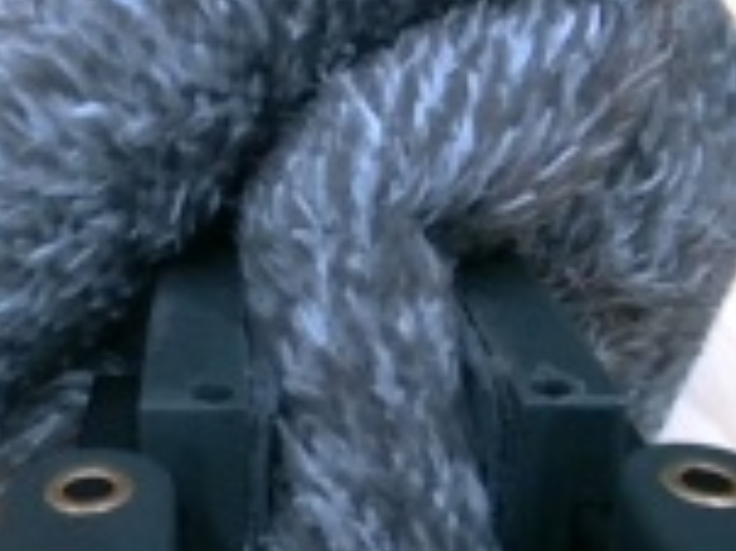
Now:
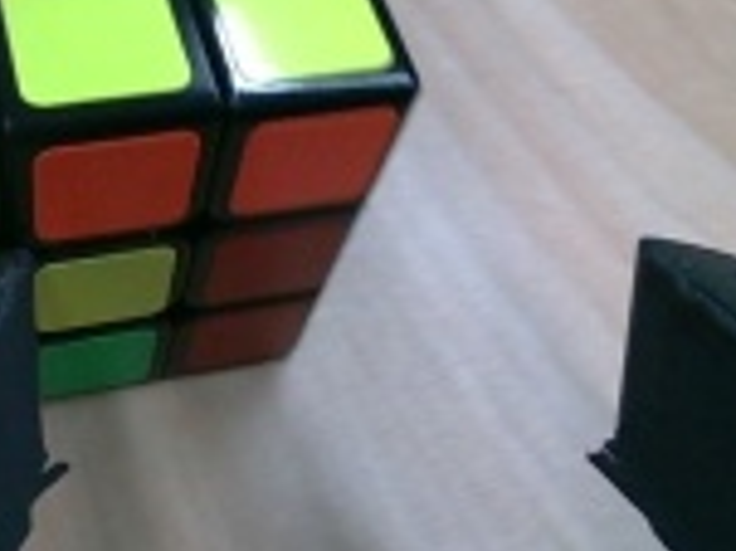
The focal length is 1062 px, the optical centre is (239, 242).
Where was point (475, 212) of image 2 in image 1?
hidden
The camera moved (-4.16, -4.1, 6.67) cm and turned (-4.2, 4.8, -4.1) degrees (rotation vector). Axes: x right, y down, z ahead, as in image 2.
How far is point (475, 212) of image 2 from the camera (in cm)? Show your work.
Same point in image 1: hidden, so can't triangulate
Estimated depth ≈ 15.7 cm
